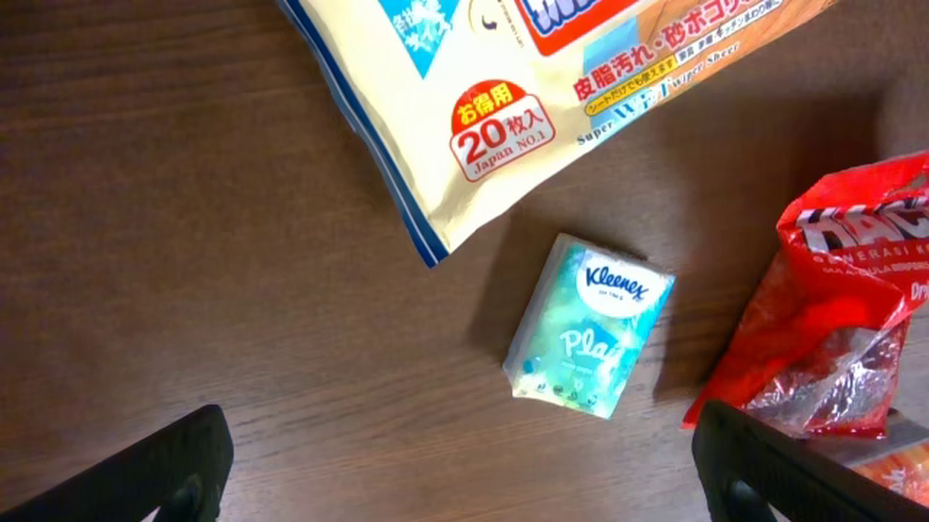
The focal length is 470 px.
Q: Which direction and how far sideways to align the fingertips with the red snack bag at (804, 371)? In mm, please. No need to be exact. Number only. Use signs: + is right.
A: +147
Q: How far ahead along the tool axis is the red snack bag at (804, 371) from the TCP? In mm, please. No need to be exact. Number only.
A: 90
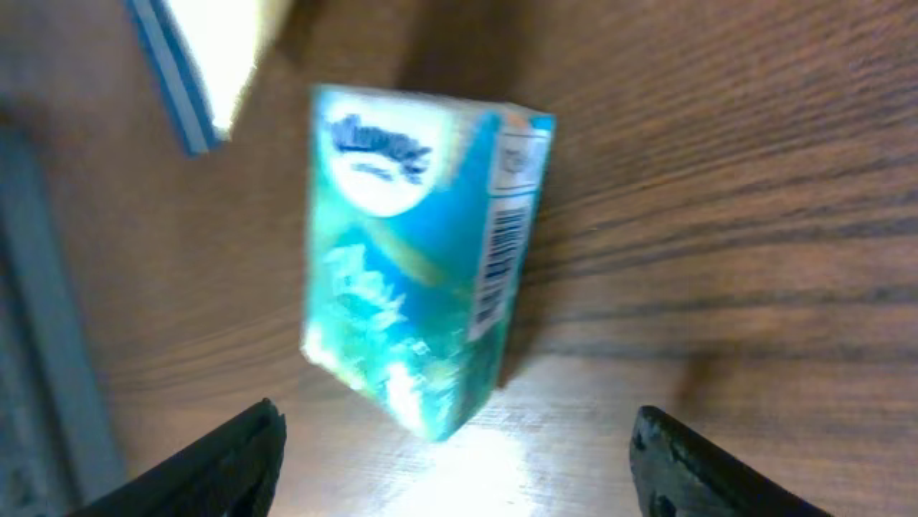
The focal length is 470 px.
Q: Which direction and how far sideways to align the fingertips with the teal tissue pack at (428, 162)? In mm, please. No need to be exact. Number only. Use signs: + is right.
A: -5
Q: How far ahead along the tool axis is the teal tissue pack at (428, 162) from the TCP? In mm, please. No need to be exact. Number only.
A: 19
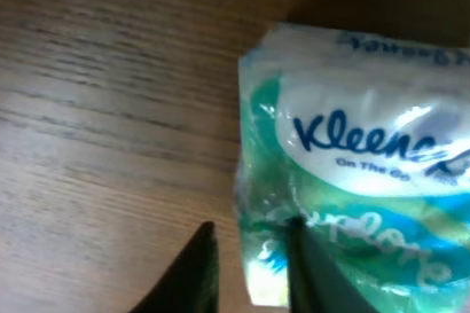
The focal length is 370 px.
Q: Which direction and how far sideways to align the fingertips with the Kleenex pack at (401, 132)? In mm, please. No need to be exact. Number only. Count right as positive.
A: +27
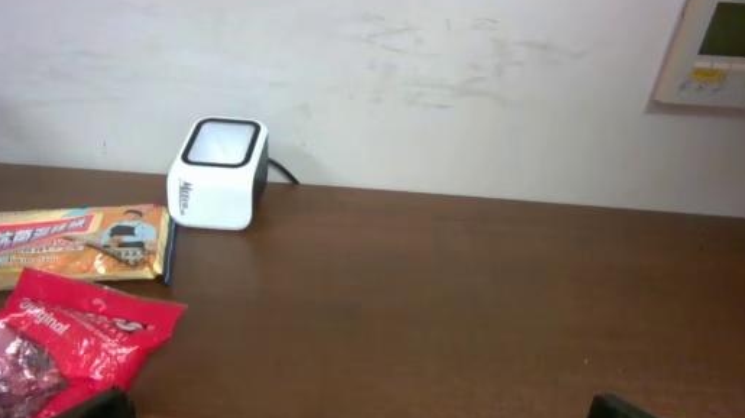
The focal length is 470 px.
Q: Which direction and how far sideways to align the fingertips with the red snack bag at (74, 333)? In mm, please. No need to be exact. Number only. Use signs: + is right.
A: -175
